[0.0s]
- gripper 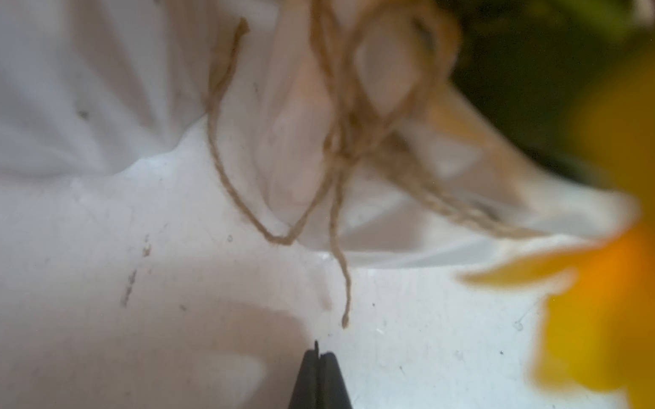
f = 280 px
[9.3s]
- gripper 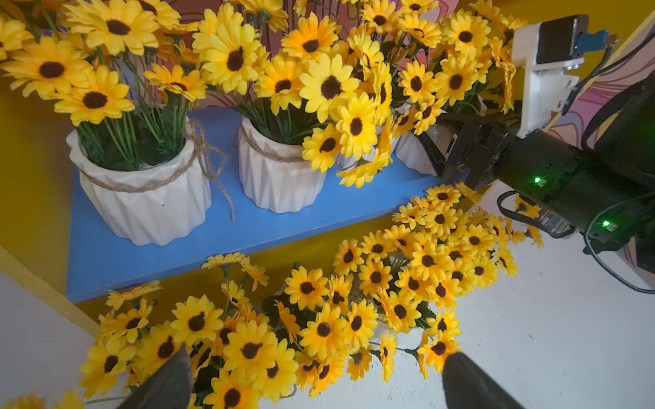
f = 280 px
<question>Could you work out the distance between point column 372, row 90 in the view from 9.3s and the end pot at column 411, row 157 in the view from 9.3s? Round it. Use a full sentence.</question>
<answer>Going straight from point column 372, row 90 in the view from 9.3s to the end pot at column 411, row 157 in the view from 9.3s covers 7 inches.</answer>
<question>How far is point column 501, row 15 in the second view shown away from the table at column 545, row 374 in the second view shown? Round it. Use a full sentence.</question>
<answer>distance from point column 501, row 15 in the second view shown to the table at column 545, row 374 in the second view shown is roughly 17 inches</answer>
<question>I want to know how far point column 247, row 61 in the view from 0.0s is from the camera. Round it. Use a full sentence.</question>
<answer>From the lens, point column 247, row 61 in the view from 0.0s is about 5 inches away.</answer>
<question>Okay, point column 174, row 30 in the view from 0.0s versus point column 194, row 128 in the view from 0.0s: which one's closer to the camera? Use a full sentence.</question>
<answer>In the comparison between point column 174, row 30 in the view from 0.0s and point column 194, row 128 in the view from 0.0s, the closer to the camera is point column 174, row 30 in the view from 0.0s.</answer>
